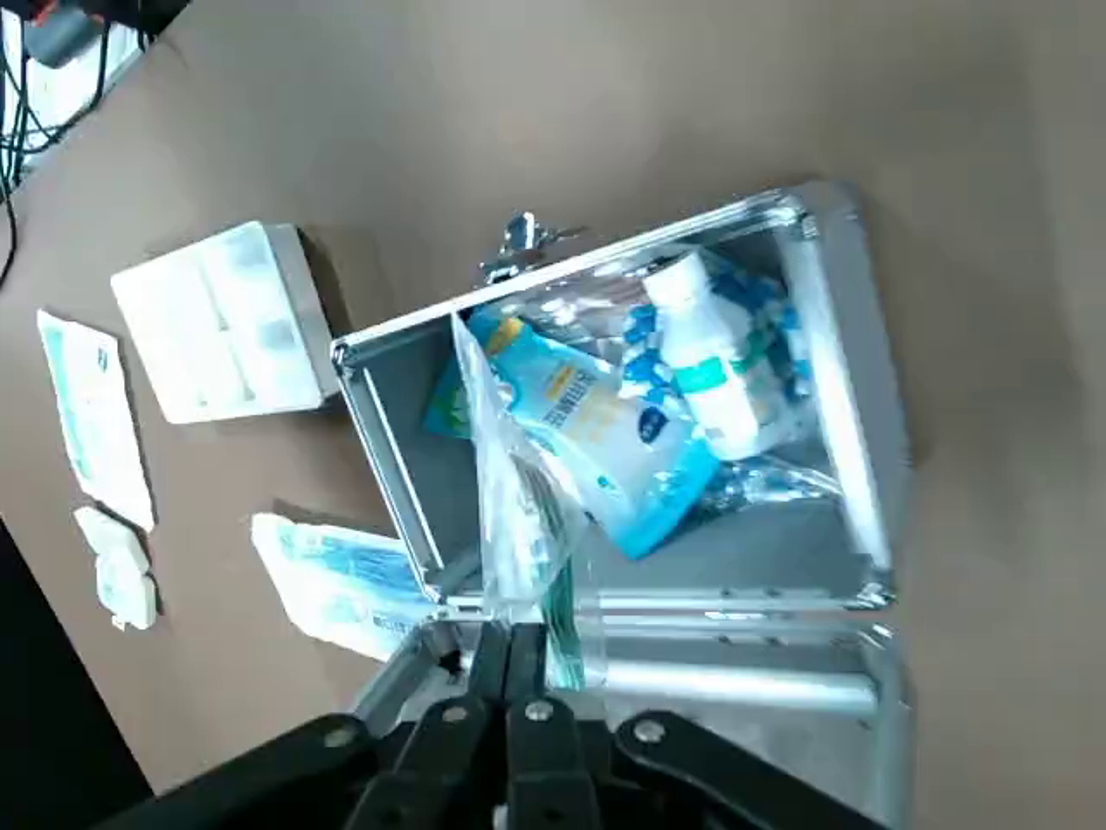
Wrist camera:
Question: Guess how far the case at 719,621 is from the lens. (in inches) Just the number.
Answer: 11.3

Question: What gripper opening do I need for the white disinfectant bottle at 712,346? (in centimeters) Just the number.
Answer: 4.6

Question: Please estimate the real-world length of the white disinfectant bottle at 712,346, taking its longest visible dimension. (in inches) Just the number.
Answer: 3.7

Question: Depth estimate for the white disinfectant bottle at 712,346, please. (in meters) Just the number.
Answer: 0.303

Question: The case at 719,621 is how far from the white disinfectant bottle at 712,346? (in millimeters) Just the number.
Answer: 121

